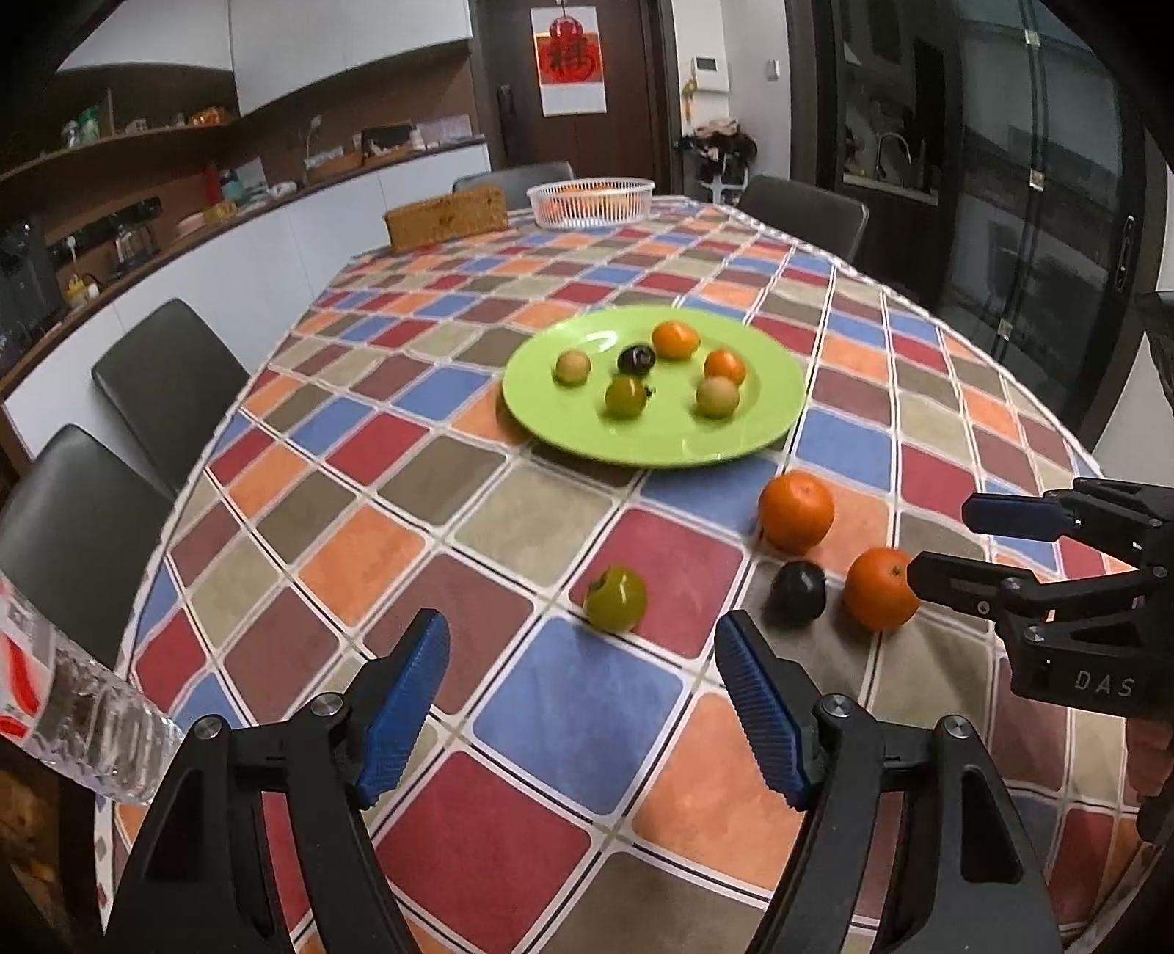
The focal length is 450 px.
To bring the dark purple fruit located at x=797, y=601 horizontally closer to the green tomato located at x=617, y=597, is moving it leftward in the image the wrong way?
no

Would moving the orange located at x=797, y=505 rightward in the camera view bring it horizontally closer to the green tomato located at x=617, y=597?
no

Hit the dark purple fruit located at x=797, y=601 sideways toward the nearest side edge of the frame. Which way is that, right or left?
right

